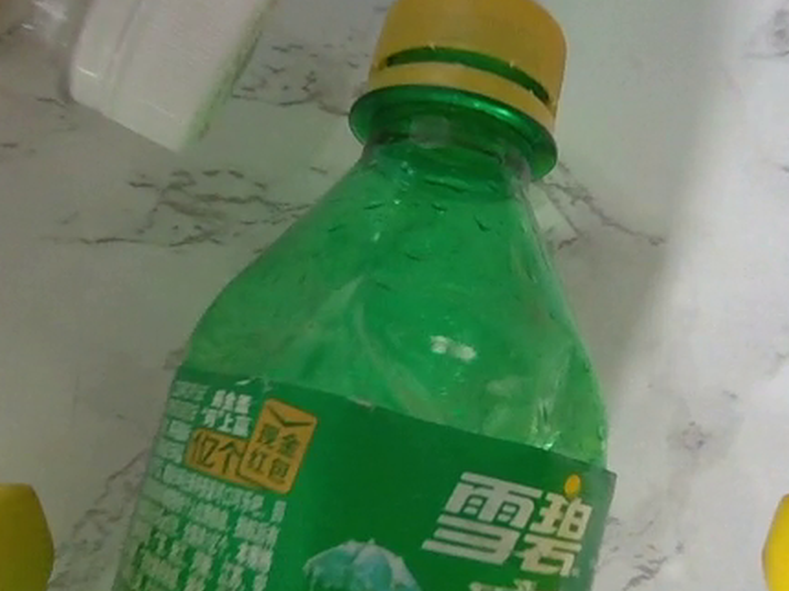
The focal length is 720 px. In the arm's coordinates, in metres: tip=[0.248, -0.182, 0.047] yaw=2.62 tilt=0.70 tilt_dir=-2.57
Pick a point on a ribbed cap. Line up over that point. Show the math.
Ribbed cap: pixel (466, 41)
Going straight down, the gripper lands at: (406, 527)
Error right in the image ≈ 0.007 m
Error up in the image ≈ 0.066 m
Image right, in the arm's axes = (cos(yaw), sin(yaw)) = (cos(2.62), sin(2.62)) = (-0.867, 0.498)
Image up, in the arm's axes = (-sin(yaw), cos(yaw)) = (-0.498, -0.867)
Move = error right × image right + error up × image up = 0.007 × (-0.867, 0.498) + 0.066 × (-0.498, -0.867) = (-0.039, -0.054) m
New position = tip + move = (0.248, -0.182) + (-0.039, -0.054) = (0.209, -0.236) m
Distance to move = √((-0.039)² + (-0.054)²) = 0.067 m
Lined up already (within 0.02 m)? 0.067 ≥ 0.02, so no
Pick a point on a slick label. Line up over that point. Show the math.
Slick label: pixel (364, 546)
Going straight down, the gripper lands at: (406, 527)
Error right in the image ≈ -0.012 m
Error up in the image ≈ 0.003 m
Image right, in the arm's axes = (cos(yaw), sin(yaw)) = (cos(2.62), sin(2.62)) = (-0.867, 0.498)
Image up, in the arm's axes = (-sin(yaw), cos(yaw)) = (-0.498, -0.867)
Move = error right × image right + error up × image up = -0.012 × (-0.867, 0.498) + 0.003 × (-0.498, -0.867) = (0.009, -0.009) m
New position = tip + move = (0.248, -0.182) + (0.009, -0.009) = (0.257, -0.191) m
Distance to move = √(0.009² + (-0.009)²) = 0.013 m
Lined up already (within 0.02 m)? 0.013 < 0.02, so yes
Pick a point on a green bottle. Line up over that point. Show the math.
Green bottle: pixel (382, 362)
Going straight down, the gripper lands at: (406, 527)
Error right in the image ≈ -0.009 m
Error up in the image ≈ 0.021 m
Image right, in the arm's axes = (cos(yaw), sin(yaw)) = (cos(2.62), sin(2.62)) = (-0.867, 0.498)
Image up, in the arm's axes = (-sin(yaw), cos(yaw)) = (-0.498, -0.867)
Move = error right × image right + error up × image up = -0.009 × (-0.867, 0.498) + 0.021 × (-0.498, -0.867) = (-0.003, -0.023) m
New position = tip + move = (0.248, -0.182) + (-0.003, -0.023) = (0.245, -0.205) m
Distance to move = √((-0.003)² + (-0.023)²) = 0.023 m
Lined up already (within 0.02 m)? 0.023 ≥ 0.02, so no
